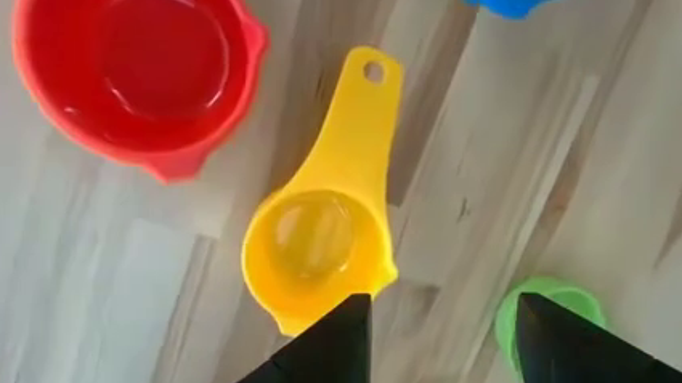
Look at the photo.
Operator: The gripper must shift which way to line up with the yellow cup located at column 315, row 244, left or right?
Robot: left
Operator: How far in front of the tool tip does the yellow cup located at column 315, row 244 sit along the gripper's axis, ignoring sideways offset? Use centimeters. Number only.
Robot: 17.0
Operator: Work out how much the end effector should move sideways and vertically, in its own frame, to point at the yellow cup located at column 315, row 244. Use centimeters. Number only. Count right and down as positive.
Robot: [-5.9, 5.1]
